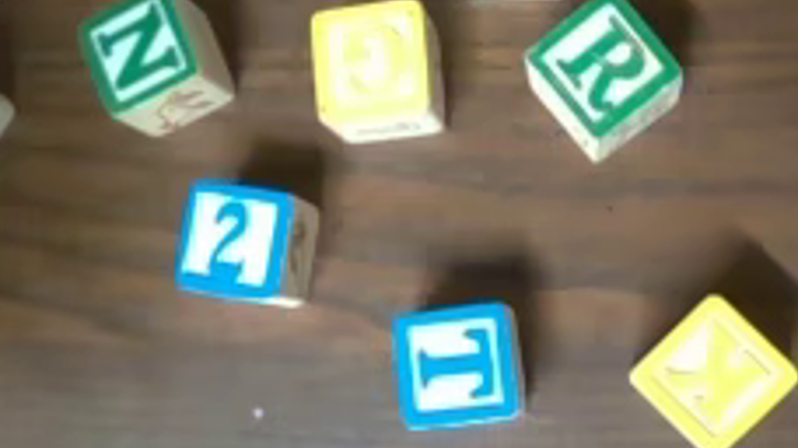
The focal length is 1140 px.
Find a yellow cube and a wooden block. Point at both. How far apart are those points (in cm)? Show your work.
Yellow cube: at (715, 376), depth ≈ 28.3 cm
Wooden block: at (148, 40), depth ≈ 31.4 cm
Difference across the image ≈ 17.4 cm
Depth difference = 31.4 - 28.3 = 3.1 cm
Straight-line distance = √(difference across the image² + depth difference²) = √(17.4² + 3.1²) = 17.7 cm
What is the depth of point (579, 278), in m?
0.319
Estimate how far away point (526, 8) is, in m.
0.321
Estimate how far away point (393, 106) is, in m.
0.301
